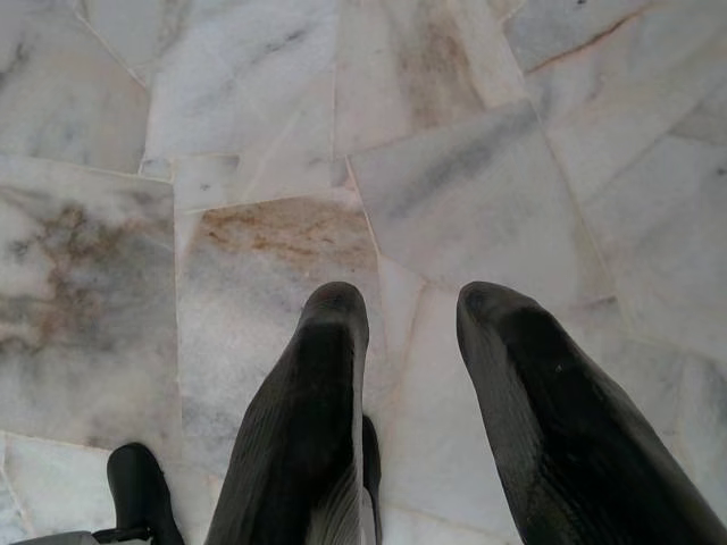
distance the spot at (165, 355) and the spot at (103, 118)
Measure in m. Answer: They're about 0.415 meters apart.
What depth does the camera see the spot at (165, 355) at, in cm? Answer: Depth: 68.5 centimeters.
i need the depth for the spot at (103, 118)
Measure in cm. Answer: About 76.5 centimeters from the camera.
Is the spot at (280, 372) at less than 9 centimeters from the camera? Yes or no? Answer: yes
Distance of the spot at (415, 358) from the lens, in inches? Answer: The spot at (415, 358) sits about 26.2 inches away.
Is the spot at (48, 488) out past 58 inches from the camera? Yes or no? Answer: no
